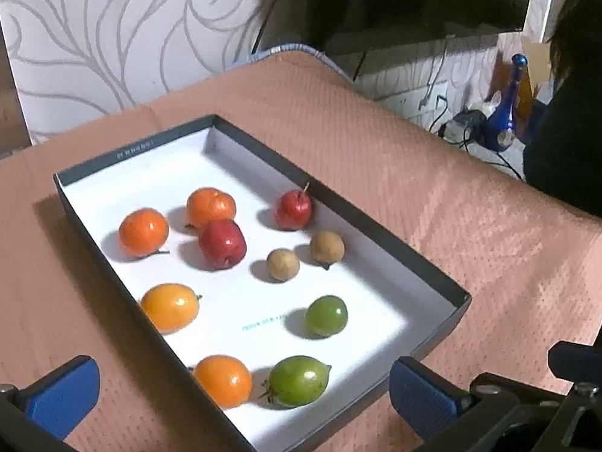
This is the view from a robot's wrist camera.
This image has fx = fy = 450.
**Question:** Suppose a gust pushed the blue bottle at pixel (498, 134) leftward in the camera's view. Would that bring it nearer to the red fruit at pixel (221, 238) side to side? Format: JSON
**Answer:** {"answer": "yes"}

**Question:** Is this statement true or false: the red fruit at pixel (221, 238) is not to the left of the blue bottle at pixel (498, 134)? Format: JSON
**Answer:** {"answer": "false"}

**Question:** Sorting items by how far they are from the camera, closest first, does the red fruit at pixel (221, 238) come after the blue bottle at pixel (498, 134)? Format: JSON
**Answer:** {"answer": "no"}

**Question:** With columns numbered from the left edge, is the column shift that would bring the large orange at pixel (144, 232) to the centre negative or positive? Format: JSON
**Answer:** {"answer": "positive"}

